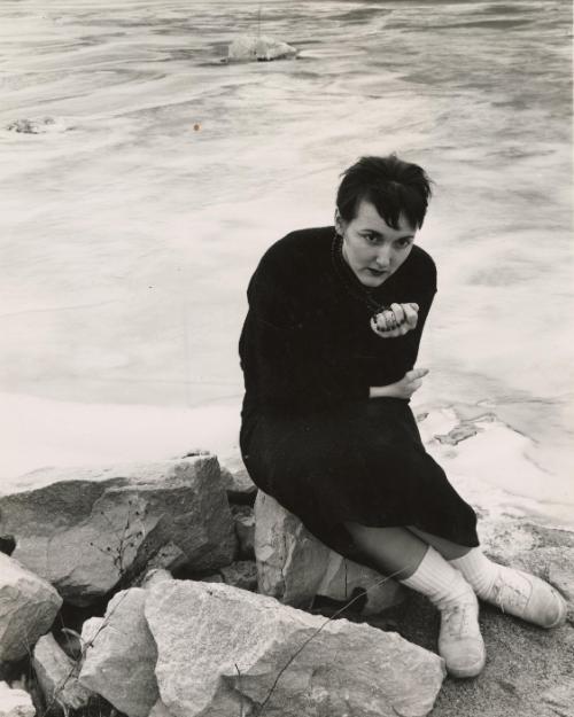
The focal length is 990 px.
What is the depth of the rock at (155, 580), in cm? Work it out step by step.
Endpoints: (140, 586), (172, 575)
True size ≈ 8.4 cm
Size in the image = √((172 - 140)² + (586 - 575)²) = 34 px
Distance from the camera = focal length × true size / size in the image = 990 × 8.4 / 34 = 244.6 cm
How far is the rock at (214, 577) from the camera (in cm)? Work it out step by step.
Endpoints: (201, 579), (223, 577)
True size ≈ 5.9 cm
Size in the image = √((223 - 201)² + (579 - 577)²) = 22 px
Distance from the camera = focal length × true size / size in the image = 990 × 5.9 / 22 = 265.5 cm
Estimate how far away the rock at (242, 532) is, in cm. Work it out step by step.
Endpoints: (242, 506), (249, 559)
True size ≈ 15.2 cm
Size in the image = √((249 - 242)² + (559 - 506)²) = 53 px
Distance from the camera = focal length × true size / size in the image = 990 × 15.2 / 53 = 283.9 cm
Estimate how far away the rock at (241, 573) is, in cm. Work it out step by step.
Endpoints: (220, 575), (257, 575)
True size ≈ 10.1 cm
Size in the image = 257 - 220 = 37 px
Distance from the camera = focal length × true size / size in the image = 990 × 10.1 / 37 = 270.2 cm
